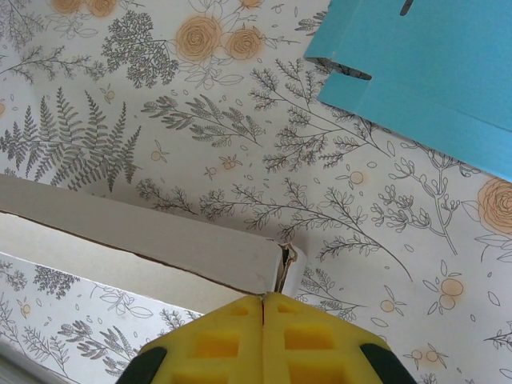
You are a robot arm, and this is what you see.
**How do I reposition the tool tip sideways and up or down so it's aimed at the box @ x=72, y=232? [meters] Count right and down as positive.**
-0.077, -0.003

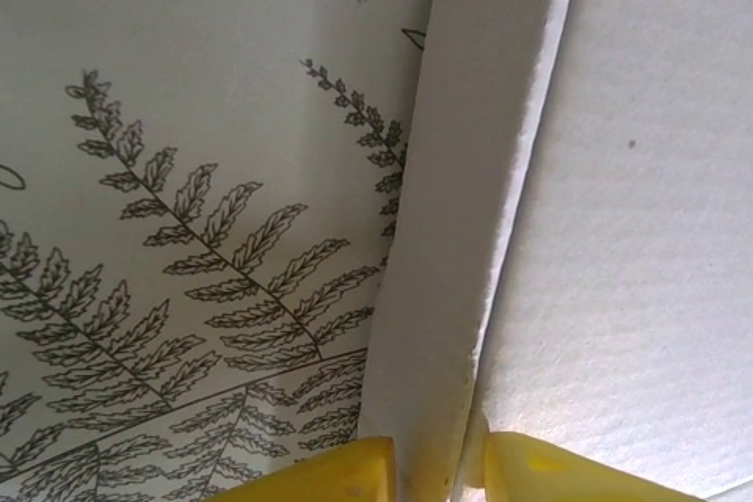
**How do I reposition the tool tip sideways and up or down so it's aimed at the paper box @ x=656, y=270? [meters] Count right and down as positive.**
+0.035, -0.024

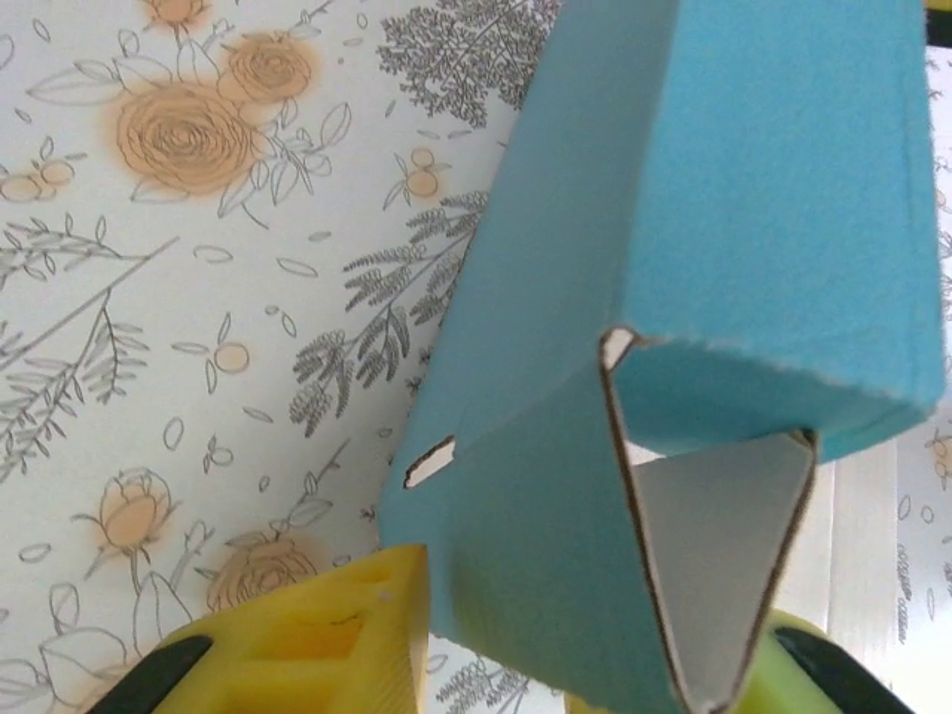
**How do I reposition the tool tip sideways and up or down so it's aimed at the floral cloth @ x=246, y=182? [meters] Count right and down as positive.**
-0.078, -0.042

